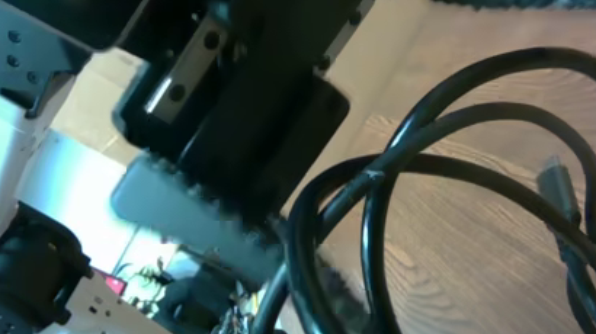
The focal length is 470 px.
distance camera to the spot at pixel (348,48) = 102.5 cm
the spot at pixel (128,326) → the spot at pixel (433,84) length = 63.5 cm
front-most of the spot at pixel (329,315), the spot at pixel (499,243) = The spot at pixel (329,315)
